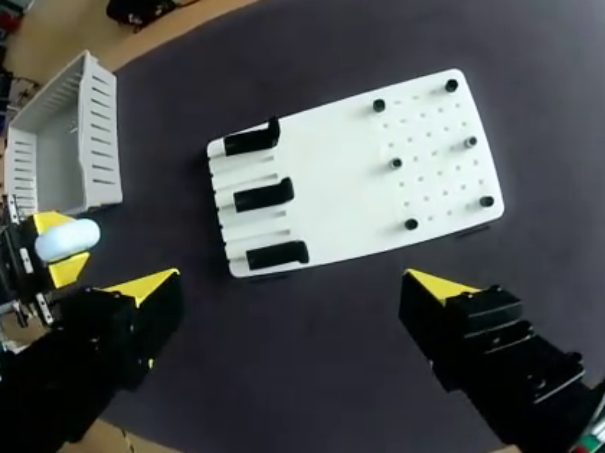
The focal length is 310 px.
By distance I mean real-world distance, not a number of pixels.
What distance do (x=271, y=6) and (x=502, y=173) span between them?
1.111ft

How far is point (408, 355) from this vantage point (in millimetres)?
300

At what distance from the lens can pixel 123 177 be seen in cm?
38.6

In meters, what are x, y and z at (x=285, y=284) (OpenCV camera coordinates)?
(-0.018, 0.063, 0.329)

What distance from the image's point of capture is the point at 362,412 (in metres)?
0.318

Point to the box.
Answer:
(75, 143)

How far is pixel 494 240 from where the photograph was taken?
268 millimetres

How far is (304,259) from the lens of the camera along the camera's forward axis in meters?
0.275

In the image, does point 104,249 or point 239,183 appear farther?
point 104,249

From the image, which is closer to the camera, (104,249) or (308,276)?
(308,276)

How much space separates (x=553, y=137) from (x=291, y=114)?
30.0cm

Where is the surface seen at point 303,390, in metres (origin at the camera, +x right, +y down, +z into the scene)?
(0.001, 0.203, 0.335)

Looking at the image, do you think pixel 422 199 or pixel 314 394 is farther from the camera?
pixel 314 394

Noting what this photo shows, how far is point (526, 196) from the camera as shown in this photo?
0.254 metres

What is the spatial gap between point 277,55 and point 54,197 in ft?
1.666

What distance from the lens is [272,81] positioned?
0.316 meters

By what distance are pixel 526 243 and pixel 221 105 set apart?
382 mm

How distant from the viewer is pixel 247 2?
1099 millimetres

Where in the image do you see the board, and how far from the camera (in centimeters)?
(434,158), 27.3 centimeters
